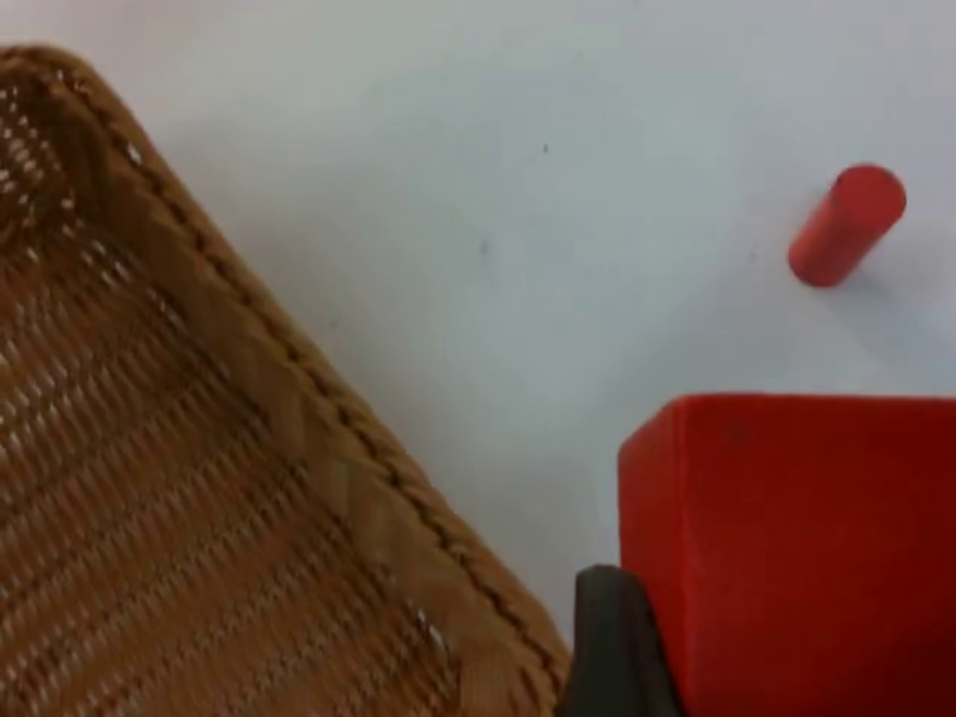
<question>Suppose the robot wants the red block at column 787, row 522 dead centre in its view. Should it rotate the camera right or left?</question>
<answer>right</answer>
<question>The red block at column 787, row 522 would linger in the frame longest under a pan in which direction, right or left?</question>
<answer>right</answer>
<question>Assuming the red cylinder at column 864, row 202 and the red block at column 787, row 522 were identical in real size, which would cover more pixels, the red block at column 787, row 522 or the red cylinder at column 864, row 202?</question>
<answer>the red block</answer>
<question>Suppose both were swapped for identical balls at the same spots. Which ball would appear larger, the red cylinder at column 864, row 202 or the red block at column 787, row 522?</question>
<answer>the red block</answer>
